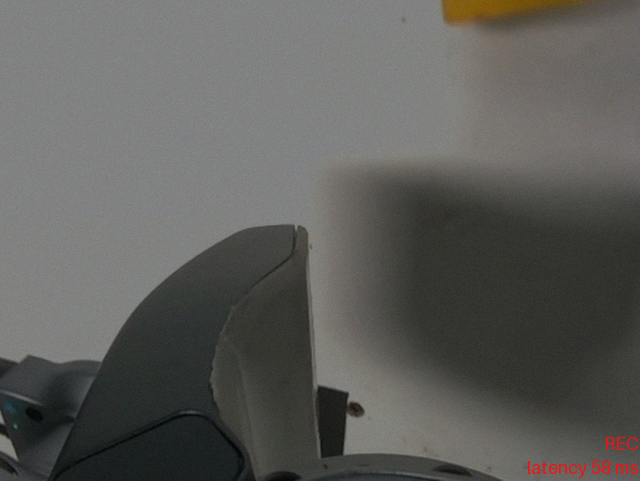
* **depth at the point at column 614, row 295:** 20.4 centimeters.
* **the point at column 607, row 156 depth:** 18.4 centimeters.
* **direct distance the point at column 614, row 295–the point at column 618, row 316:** 0.9 centimeters.
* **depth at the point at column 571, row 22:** 17.1 centimeters.
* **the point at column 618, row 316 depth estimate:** 20.7 centimeters.
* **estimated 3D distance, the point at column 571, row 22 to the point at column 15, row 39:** 20.4 centimeters.
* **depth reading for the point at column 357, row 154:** 20.8 centimeters.
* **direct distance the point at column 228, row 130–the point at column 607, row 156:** 13.2 centimeters.
